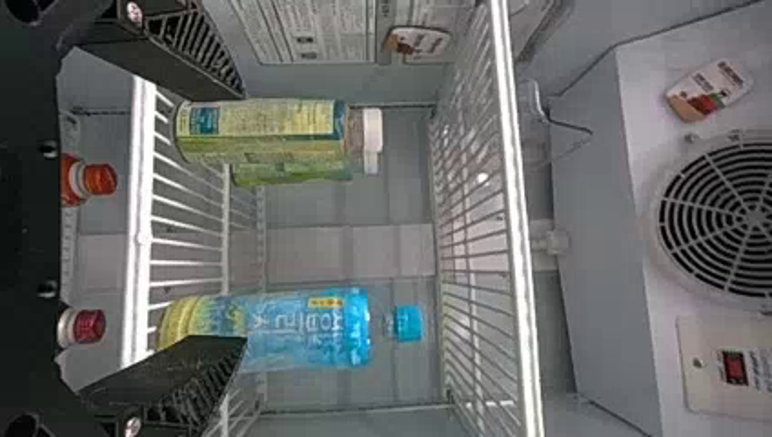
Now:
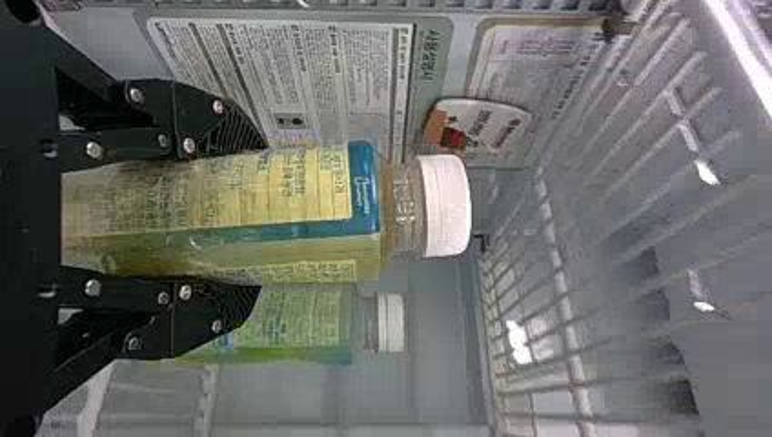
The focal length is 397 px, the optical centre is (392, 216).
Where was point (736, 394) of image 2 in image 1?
[569, 197]
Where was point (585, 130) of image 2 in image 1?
[471, 49]
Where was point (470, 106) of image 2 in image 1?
[411, 32]
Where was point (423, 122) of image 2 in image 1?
[385, 39]
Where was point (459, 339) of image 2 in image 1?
[416, 175]
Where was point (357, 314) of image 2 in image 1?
[352, 153]
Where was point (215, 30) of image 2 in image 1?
out of view
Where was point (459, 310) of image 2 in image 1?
[417, 157]
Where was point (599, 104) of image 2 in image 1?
[475, 37]
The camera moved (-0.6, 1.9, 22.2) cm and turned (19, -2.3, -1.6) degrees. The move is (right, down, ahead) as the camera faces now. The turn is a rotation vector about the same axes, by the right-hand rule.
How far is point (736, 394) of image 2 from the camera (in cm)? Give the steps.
Same point in image 1: (569, 197)
Lens distortion: small
With the camera's turn undone = (569, 197) rotated by (-19, 2.3, 1.6) degrees = (595, 338)
Shift in x = 595 - 736 = -141 px
Pixels from centre = 595 - 392 = 203 px
Depth = (focal length * move right - pixels from centre * move ahead) / shift = (397 * (-0.6) - 203 * 22.2) / (-141) = (-238.2 - 4506.6) / (-141) = -4744.8 / (-141) = 33.7 cm
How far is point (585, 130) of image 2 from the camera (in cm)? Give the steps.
Same point in image 1: (471, 49)
Lens distortion: small
With the camera's turn undone = (471, 49) rotated by (-19, 2.3, 1.6) degrees = (484, 191)
Shift in x = 484 - 585 = -101 px
Pixels from centre = 484 - 392 = 92 px
Depth = (focal length * move right - pixels from centre * move ahead) / shift = (397 * (-0.6) - 92 * 22.2) / (-101) = (-238.2 - 2042.4) / (-101) = -2280.6 / (-101) = 22.6 cm
